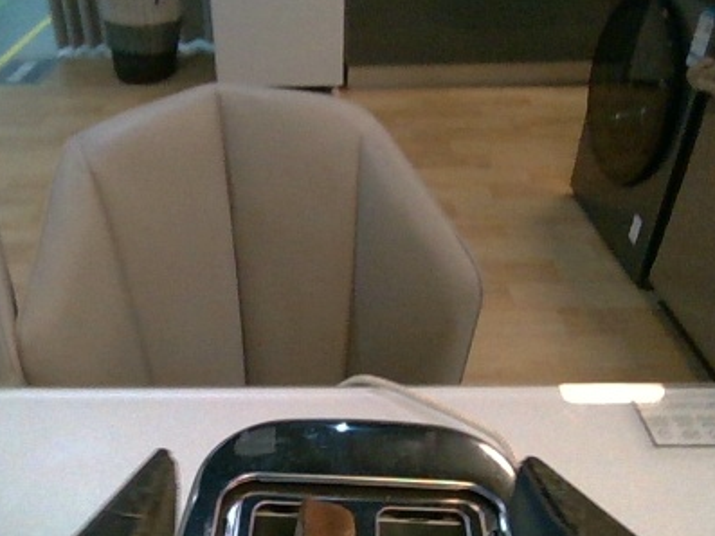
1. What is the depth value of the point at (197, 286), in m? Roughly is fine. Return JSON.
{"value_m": 0.80}
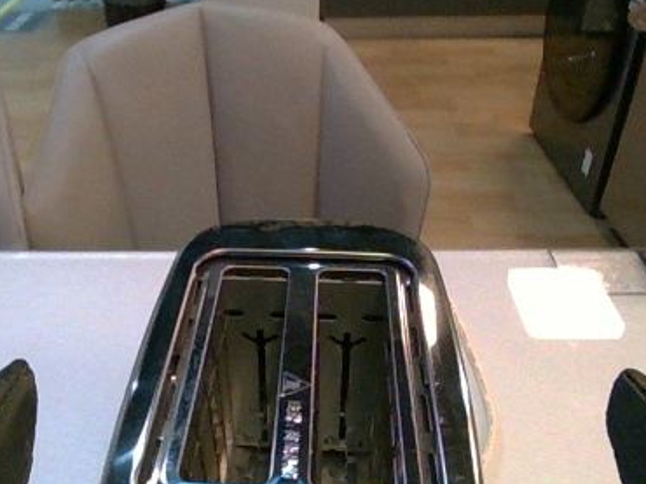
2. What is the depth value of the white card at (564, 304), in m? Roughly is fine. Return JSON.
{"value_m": 0.68}
